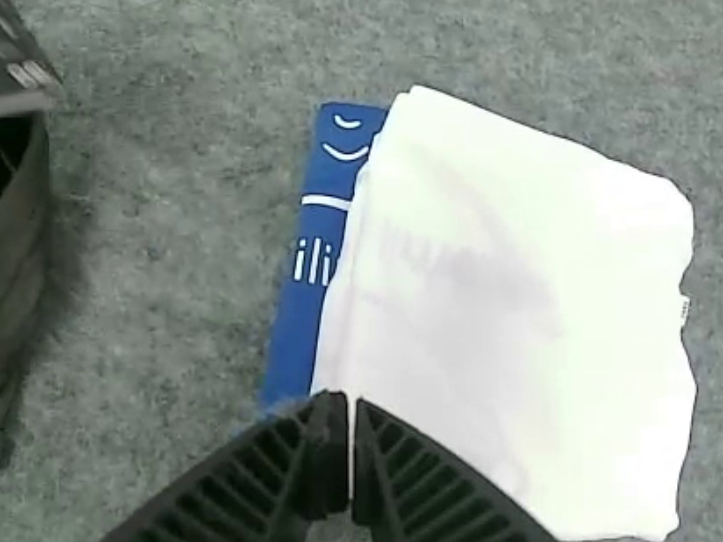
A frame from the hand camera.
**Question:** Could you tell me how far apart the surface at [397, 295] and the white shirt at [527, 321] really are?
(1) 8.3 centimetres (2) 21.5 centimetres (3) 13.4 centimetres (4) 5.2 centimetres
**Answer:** (4)

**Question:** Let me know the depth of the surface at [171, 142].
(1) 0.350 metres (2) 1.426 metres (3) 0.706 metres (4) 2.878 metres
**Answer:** (1)

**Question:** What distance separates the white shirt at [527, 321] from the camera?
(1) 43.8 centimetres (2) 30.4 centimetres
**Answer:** (2)

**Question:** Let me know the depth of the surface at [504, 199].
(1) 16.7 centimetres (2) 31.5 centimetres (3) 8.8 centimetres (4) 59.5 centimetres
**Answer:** (2)

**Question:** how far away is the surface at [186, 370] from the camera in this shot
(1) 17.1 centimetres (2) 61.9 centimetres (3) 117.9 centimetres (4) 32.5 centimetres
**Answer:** (4)

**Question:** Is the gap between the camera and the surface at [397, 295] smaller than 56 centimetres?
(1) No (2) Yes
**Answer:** (2)

